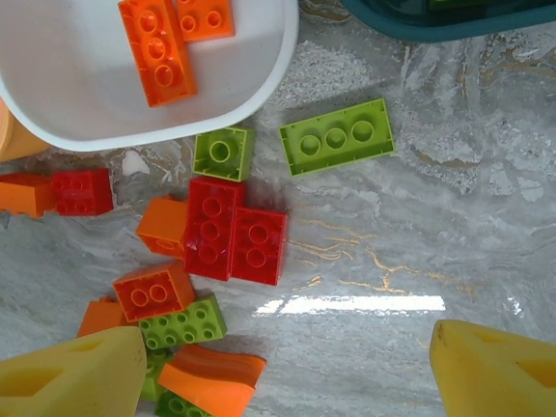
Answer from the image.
the lime green plastic brick at [349, 135] width estimate	3.0 centimeters
real length of the lime green plastic brick at [349, 135]	6.3 centimeters
the orange lego at [148, 13] distance to camera	22.1 centimeters
